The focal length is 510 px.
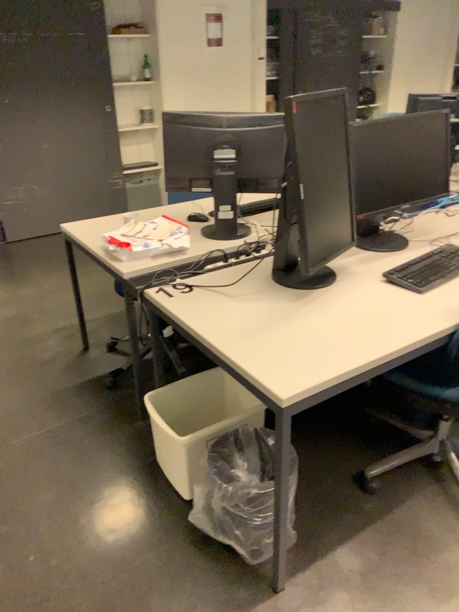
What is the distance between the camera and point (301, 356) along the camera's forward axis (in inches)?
55.5

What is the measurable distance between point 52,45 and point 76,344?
2.78 meters

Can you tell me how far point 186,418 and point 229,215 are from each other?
995 millimetres

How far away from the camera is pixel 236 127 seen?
2.25 meters

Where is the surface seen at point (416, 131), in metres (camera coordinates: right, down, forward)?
(0.77, -0.69, 2.09)

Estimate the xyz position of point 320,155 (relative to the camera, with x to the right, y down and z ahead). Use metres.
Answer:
(0.31, -0.49, 1.72)

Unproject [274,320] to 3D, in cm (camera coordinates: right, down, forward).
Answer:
(15, 7, 161)

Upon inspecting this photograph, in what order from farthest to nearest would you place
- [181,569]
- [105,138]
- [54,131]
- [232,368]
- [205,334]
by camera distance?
[105,138] → [54,131] → [181,569] → [205,334] → [232,368]

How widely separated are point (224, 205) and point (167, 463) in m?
1.14

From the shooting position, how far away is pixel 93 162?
4.84 meters

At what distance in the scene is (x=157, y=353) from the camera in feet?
7.45

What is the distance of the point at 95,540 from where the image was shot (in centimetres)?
173

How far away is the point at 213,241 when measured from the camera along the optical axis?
230 cm

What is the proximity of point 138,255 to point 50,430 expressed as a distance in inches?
34.9

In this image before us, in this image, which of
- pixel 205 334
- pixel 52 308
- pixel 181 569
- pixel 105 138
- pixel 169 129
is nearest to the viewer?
pixel 205 334

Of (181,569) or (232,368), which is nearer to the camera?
(232,368)

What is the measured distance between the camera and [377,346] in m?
1.46

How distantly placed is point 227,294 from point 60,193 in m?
3.43

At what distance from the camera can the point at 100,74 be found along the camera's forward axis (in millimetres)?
4582

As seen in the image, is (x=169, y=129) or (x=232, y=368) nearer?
(x=232, y=368)

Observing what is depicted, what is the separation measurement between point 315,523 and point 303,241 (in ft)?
3.23

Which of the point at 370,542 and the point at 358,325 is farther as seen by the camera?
the point at 370,542

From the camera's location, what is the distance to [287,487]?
1616mm
